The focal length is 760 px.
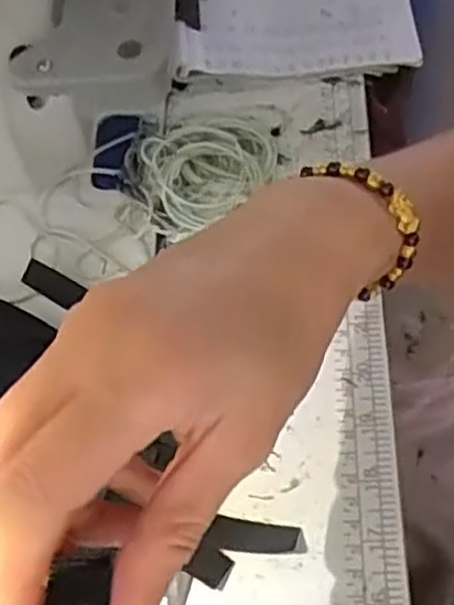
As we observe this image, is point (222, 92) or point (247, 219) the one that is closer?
point (247, 219)

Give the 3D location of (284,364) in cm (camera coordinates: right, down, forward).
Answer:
(1.5, 1.6, 19.8)

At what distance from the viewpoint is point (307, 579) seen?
1.038 feet

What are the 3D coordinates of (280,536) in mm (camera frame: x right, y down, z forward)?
(23, 101, 326)

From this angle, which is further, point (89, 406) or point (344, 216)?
point (344, 216)

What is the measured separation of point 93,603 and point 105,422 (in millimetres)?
52

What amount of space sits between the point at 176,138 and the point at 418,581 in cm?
33.3

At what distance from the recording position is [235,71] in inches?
17.38

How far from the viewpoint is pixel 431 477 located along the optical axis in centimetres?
49.9

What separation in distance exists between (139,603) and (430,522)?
1.159 ft

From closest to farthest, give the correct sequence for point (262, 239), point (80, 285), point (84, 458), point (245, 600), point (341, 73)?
point (84, 458)
point (262, 239)
point (245, 600)
point (80, 285)
point (341, 73)

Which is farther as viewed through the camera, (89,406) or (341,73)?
(341,73)

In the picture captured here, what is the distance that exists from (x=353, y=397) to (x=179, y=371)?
193 mm

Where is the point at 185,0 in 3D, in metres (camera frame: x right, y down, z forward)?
(-0.024, -0.178, 0.451)

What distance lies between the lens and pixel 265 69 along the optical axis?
1.445 ft

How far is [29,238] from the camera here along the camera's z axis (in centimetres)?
40.8

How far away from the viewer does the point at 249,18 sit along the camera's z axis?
45.3 cm

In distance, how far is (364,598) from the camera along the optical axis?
309mm

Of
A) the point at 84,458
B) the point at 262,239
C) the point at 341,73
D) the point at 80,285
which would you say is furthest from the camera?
the point at 341,73

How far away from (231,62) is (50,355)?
306 millimetres

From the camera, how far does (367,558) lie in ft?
1.037

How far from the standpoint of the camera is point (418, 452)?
1.657ft

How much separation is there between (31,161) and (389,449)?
23.1cm
